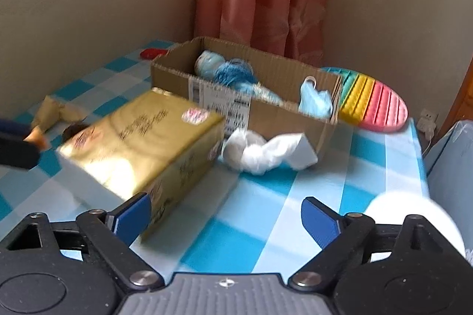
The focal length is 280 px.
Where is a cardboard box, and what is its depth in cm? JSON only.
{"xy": [158, 143], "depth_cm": 22.0}
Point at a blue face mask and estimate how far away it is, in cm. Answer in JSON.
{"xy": [315, 103], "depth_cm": 30.5}
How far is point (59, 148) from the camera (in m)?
0.204
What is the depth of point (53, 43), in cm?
34.8
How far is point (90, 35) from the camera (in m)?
0.414
